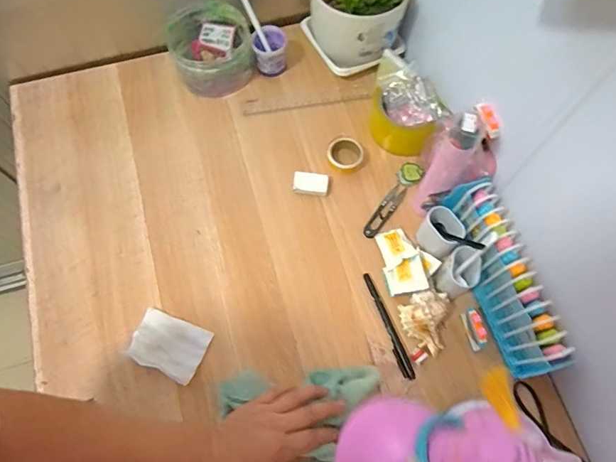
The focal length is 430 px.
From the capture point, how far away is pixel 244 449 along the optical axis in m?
0.416

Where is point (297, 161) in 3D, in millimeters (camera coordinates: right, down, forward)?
(-15, -97, 615)

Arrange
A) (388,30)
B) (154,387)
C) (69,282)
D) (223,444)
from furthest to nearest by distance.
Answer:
1. (388,30)
2. (69,282)
3. (154,387)
4. (223,444)

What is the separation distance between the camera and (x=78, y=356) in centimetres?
52.0

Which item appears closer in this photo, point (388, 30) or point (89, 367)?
point (89, 367)

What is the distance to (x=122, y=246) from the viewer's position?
1.874 feet

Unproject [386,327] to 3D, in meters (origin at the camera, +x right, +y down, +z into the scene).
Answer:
(0.099, 0.121, 0.526)

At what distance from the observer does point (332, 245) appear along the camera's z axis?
0.570 metres

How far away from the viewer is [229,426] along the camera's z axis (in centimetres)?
43.9

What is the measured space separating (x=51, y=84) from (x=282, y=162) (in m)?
0.376

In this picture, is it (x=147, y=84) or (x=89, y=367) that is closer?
(x=89, y=367)

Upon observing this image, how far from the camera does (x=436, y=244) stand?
1.826 ft

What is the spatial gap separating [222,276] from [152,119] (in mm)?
278

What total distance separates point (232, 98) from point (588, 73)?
1.544 ft

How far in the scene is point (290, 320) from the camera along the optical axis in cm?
53.8

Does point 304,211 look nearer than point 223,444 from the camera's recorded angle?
No

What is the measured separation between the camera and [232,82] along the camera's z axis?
0.662 metres

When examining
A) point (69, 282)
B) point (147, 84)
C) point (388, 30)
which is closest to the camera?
point (69, 282)

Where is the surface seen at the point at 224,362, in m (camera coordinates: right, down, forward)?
(-0.102, 0.161, 0.514)

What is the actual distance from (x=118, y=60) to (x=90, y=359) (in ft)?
1.512

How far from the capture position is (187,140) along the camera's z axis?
2.111 feet

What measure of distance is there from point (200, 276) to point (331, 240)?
0.589ft

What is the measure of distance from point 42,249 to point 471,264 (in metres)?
0.552
